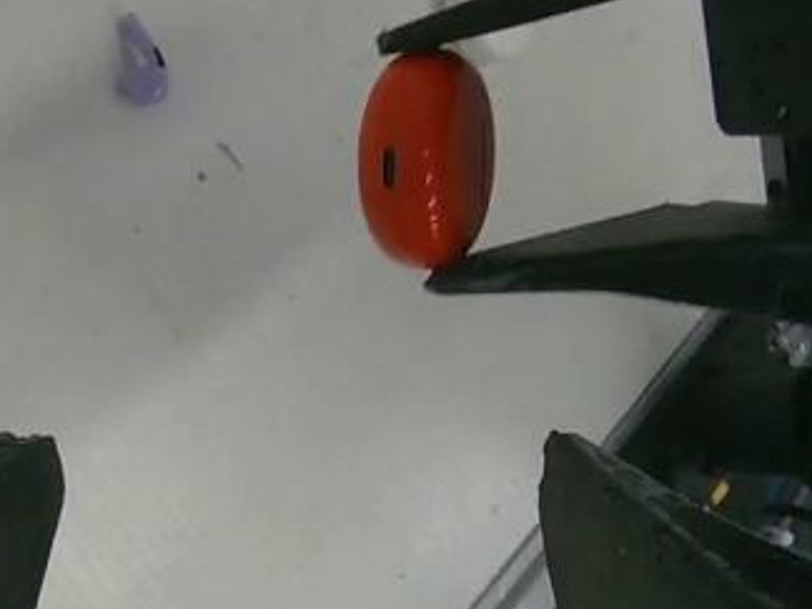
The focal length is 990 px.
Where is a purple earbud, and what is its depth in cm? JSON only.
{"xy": [146, 78], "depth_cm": 34.9}
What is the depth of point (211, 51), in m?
0.375
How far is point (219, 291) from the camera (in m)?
0.372
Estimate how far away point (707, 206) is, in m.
0.221
